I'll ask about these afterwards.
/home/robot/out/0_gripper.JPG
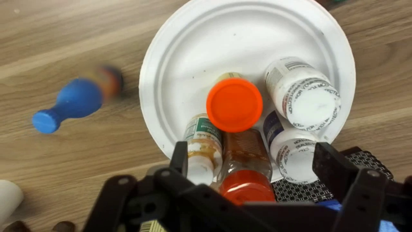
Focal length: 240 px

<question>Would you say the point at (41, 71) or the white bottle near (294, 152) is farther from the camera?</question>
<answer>The point at (41, 71) sits farther back.</answer>
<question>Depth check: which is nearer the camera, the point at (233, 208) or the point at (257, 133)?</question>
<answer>The point at (233, 208) is closer to the camera.</answer>
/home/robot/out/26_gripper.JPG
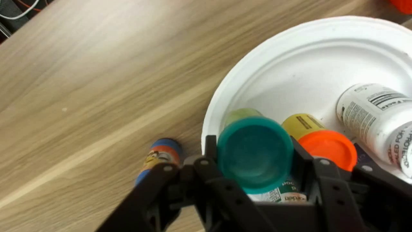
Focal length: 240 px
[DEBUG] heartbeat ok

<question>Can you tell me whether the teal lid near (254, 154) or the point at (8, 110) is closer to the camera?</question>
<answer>The teal lid near (254, 154) sits closer.</answer>
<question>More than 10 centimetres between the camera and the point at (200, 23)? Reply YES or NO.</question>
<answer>YES</answer>
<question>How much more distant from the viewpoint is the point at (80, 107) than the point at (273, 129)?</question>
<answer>It's 8.2 centimetres deeper.</answer>
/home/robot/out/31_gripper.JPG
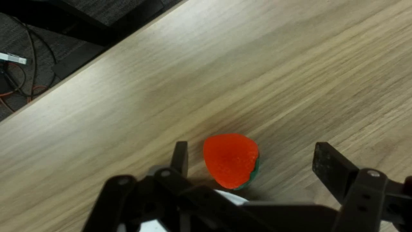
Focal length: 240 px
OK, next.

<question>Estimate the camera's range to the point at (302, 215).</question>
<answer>Somewhere near 9.0 centimetres.</answer>
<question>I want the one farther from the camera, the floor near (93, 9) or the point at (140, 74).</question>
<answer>The floor near (93, 9) is further.</answer>
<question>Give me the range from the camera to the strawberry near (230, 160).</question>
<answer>Roughly 17.9 centimetres from the viewpoint.</answer>
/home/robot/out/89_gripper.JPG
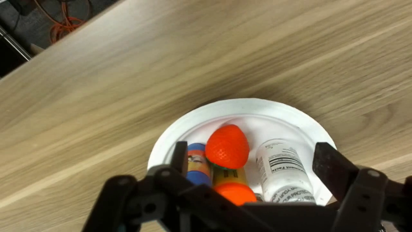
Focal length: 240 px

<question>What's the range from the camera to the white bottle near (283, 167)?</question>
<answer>Its depth is about 22.4 centimetres.</answer>
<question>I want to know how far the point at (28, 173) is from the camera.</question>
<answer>Its depth is about 30.3 centimetres.</answer>
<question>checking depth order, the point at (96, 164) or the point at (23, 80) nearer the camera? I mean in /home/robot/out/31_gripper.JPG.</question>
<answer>The point at (96, 164) is the nearer one.</answer>
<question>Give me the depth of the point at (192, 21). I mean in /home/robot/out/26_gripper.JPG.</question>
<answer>Roughly 19.5 centimetres.</answer>
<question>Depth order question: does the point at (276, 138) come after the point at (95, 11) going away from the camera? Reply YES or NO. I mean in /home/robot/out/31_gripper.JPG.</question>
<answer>NO</answer>
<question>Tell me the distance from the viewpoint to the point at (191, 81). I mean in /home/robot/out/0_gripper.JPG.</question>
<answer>25.8 centimetres.</answer>
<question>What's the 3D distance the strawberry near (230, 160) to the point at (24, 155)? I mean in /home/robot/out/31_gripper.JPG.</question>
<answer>The distance is about 17.6 centimetres.</answer>
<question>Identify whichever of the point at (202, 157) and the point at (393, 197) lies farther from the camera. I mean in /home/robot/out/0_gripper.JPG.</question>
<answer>Probably the point at (202, 157).</answer>
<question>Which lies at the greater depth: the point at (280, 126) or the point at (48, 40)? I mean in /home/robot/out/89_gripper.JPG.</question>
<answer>The point at (48, 40) is the farther one.</answer>
